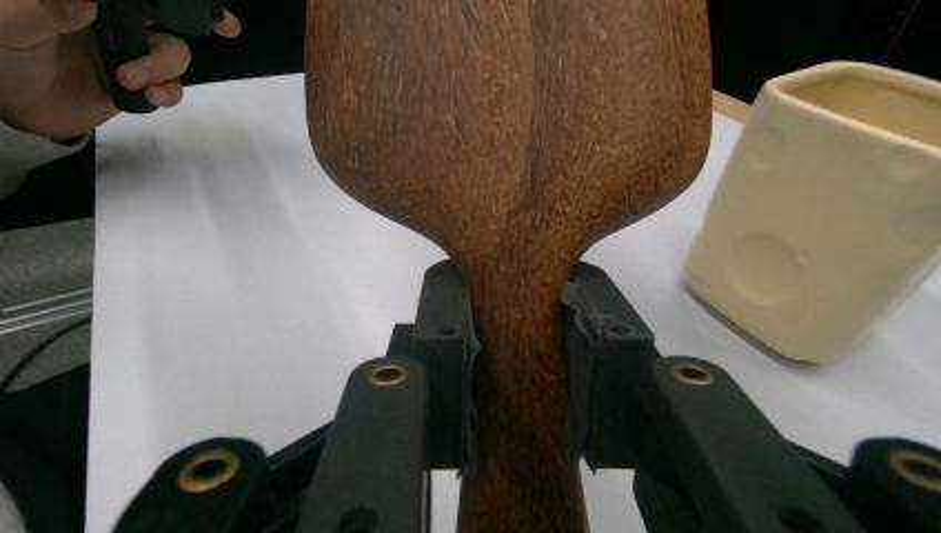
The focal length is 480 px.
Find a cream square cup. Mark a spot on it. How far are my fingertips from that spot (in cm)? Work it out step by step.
Where the fingertips would meet: pixel (507, 294), depth ~ 11.2 cm
Cream square cup: pixel (815, 249), depth ~ 19.0 cm
Ahead = object depth - fingertip depth = 19.0 - 11.2 = 7.8 cm
Right of the fingertips ~ 12.9 cm
Down from the fingertips ~ -1.3 cm
Straight-line distance = sqrt(ahead**2 + right**2 + down**2) = sqrt(7.8**2 + 12.9**2 + (-1.3)**2) = 15.1 cm
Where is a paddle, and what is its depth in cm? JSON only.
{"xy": [507, 116], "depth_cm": 8.6}
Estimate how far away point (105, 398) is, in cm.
19.5
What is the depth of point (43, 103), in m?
0.263
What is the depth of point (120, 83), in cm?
27.9
